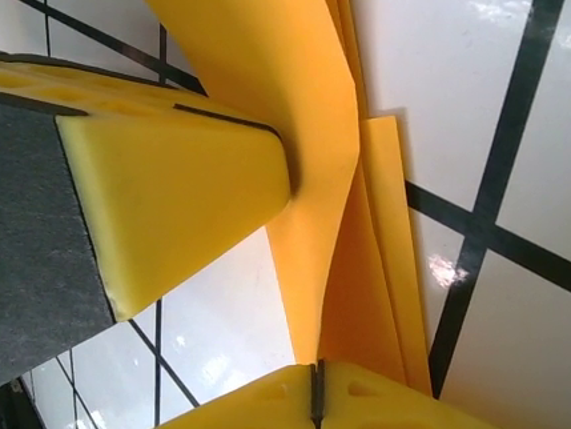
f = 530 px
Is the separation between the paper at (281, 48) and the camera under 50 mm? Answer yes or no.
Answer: No.
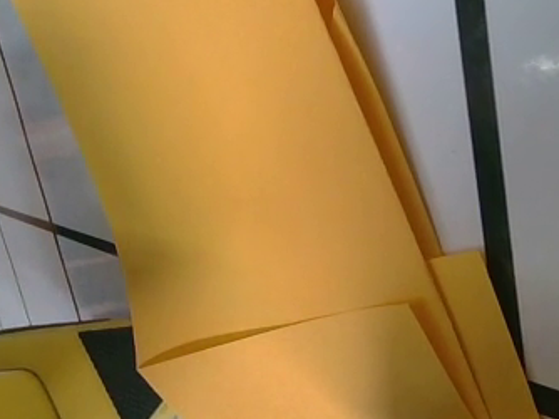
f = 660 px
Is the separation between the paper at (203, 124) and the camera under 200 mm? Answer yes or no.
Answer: Yes.
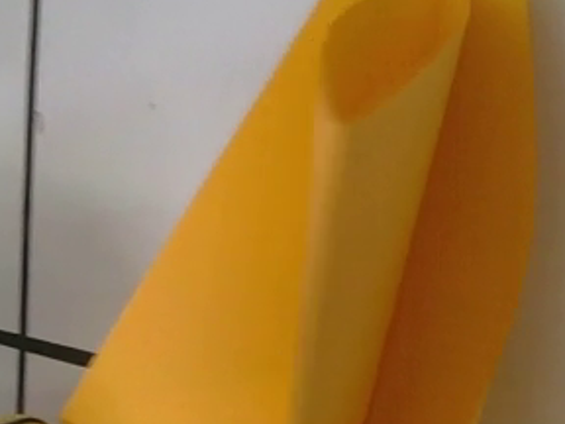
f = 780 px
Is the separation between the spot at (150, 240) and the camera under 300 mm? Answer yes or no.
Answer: Yes.
